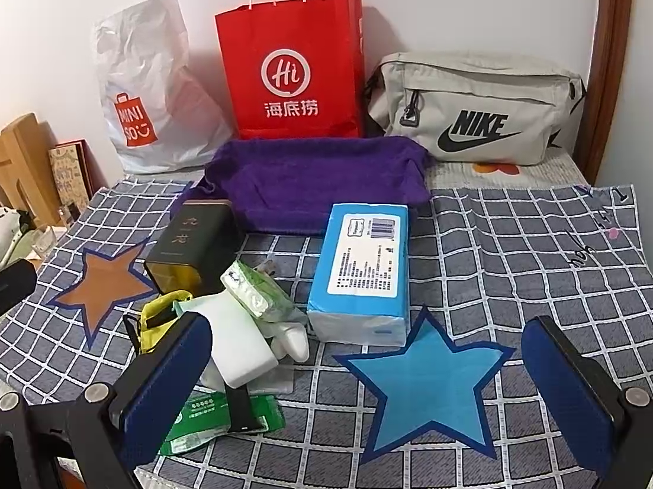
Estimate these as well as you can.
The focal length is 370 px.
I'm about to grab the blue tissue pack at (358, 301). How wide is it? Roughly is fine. About 89 mm.
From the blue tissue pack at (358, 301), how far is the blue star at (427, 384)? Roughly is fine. roughly 100 mm
